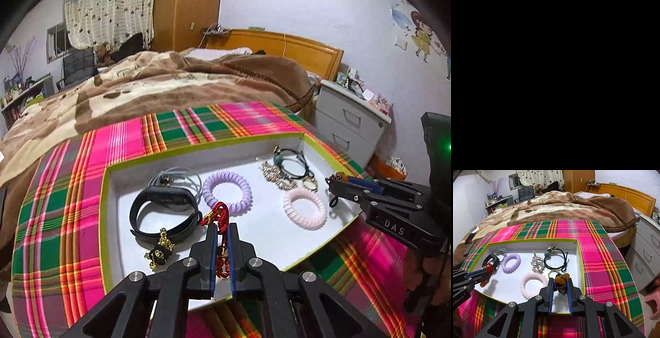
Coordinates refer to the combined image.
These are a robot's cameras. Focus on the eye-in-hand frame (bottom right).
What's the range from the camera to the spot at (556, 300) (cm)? around 12.7 centimetres
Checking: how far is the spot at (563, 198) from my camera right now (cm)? around 100.5 centimetres
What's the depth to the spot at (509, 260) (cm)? around 20.0 centimetres
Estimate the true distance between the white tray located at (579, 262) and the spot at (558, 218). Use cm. around 47.3 centimetres
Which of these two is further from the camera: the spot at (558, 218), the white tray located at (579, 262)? the spot at (558, 218)
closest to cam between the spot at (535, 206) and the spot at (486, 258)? the spot at (486, 258)
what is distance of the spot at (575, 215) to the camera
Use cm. around 54.3 centimetres
